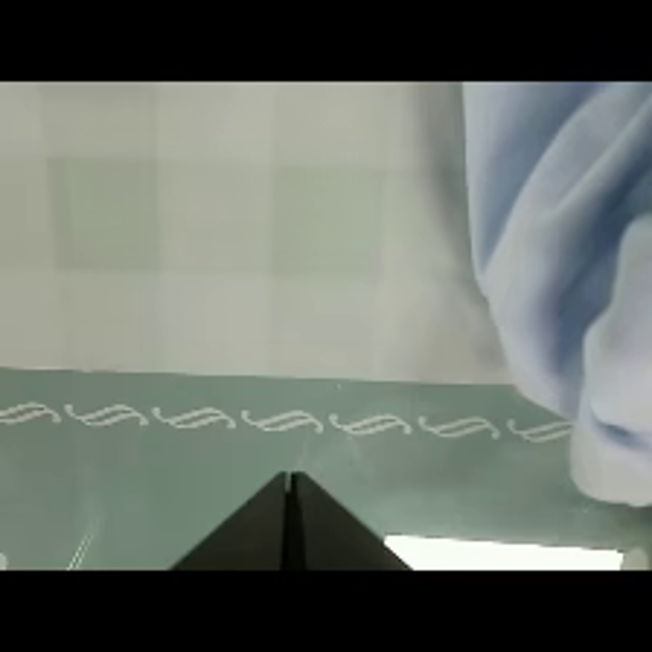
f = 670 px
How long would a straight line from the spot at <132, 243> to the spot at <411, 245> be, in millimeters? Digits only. 109
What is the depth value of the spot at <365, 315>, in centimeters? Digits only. 27.1
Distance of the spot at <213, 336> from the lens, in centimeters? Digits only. 27.5
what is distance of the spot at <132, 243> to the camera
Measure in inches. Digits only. 10.2
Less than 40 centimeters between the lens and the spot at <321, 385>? Yes.
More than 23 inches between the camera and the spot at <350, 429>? No.
